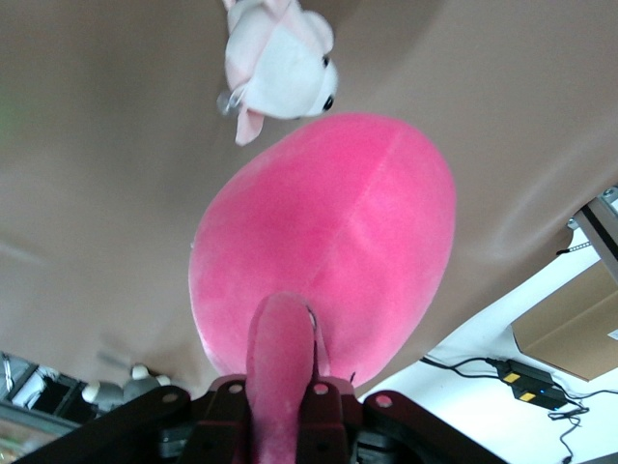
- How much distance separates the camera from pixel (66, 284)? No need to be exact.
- It's roughly 85 cm from the lens.
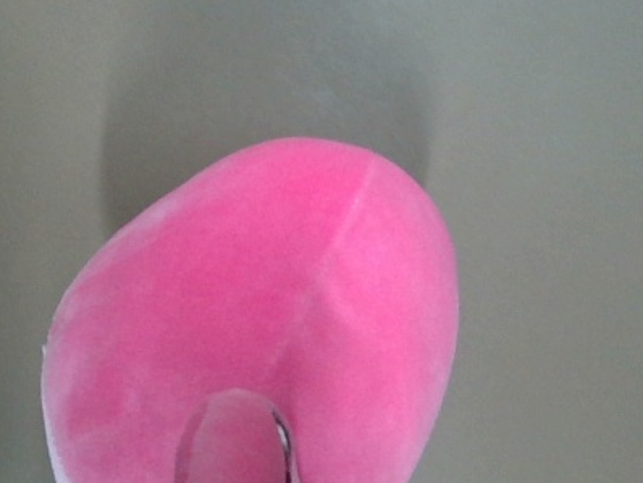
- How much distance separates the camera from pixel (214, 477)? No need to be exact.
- It's roughly 12 cm from the lens.
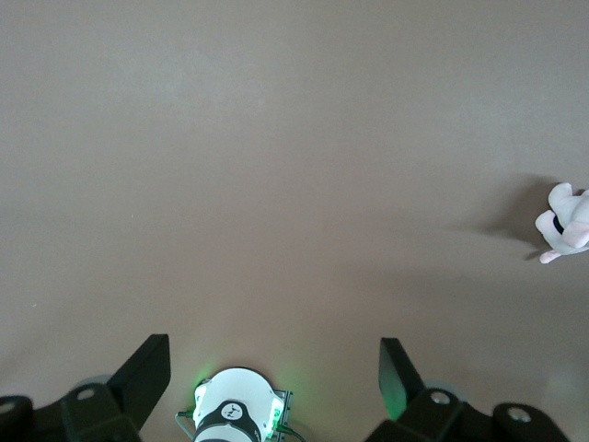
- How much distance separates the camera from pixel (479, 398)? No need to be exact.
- It's roughly 69 cm from the lens.
